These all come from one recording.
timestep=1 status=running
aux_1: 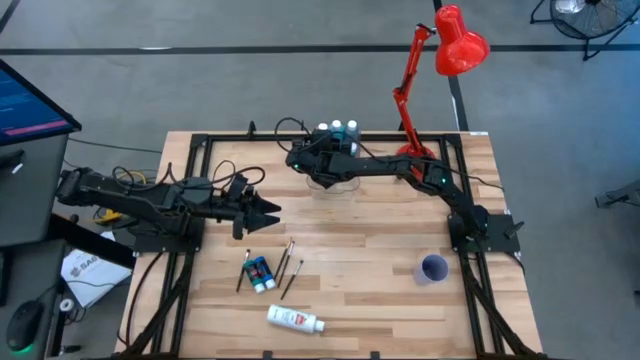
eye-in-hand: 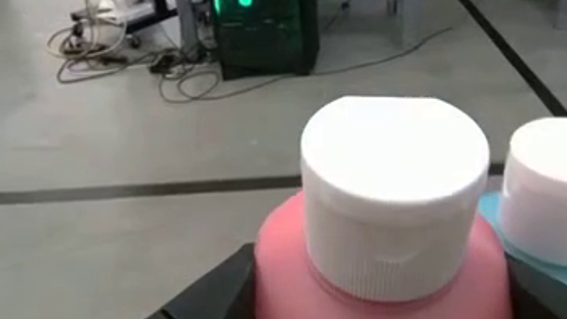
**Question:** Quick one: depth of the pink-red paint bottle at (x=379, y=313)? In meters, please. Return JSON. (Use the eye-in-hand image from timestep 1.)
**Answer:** {"answer_m": 0.08}

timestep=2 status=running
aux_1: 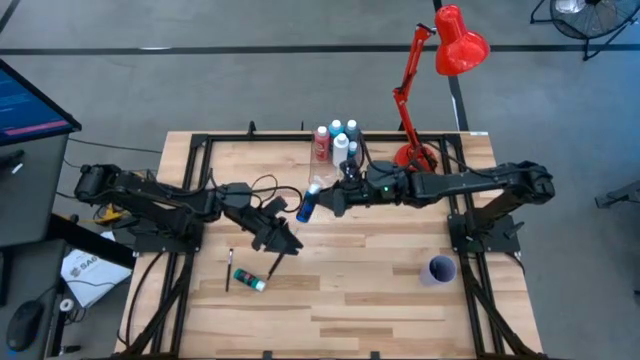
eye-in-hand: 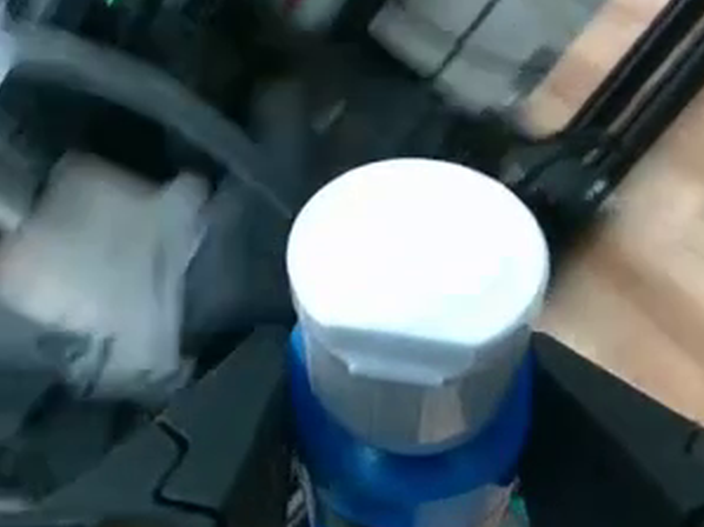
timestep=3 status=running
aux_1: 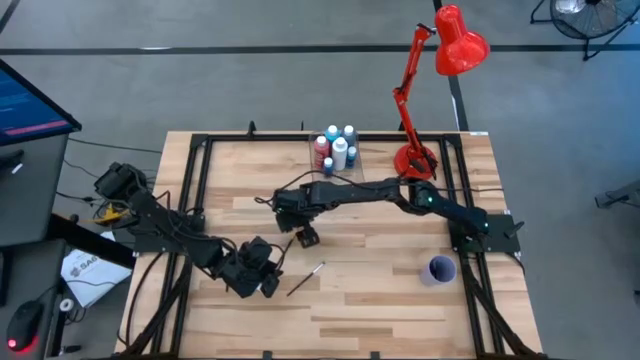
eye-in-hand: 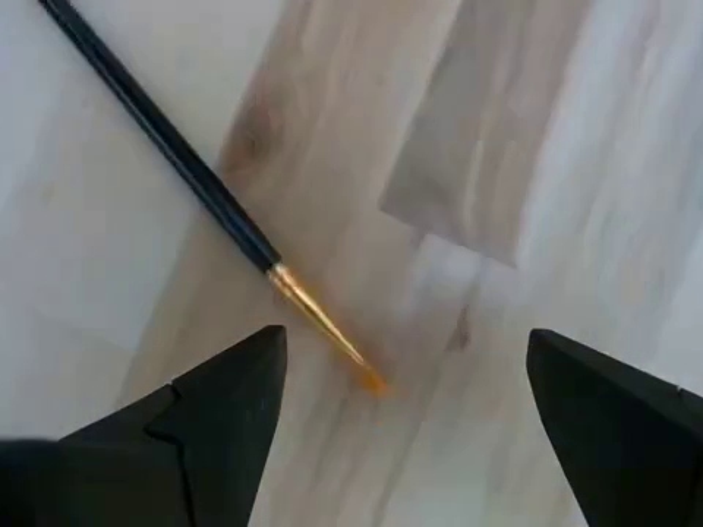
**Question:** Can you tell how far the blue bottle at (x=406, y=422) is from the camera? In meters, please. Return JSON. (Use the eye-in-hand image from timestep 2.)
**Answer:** {"answer_m": 0.08}

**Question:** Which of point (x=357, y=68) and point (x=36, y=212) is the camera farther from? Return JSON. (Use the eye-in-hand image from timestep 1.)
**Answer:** {"answer": "point (x=357, y=68)"}

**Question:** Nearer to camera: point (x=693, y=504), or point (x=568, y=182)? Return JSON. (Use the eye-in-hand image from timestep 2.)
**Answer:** {"answer": "point (x=693, y=504)"}

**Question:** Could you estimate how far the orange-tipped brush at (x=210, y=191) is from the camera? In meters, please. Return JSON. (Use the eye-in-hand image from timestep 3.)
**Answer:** {"answer_m": 0.12}

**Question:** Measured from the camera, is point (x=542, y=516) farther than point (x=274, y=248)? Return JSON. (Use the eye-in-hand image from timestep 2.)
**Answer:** {"answer": false}

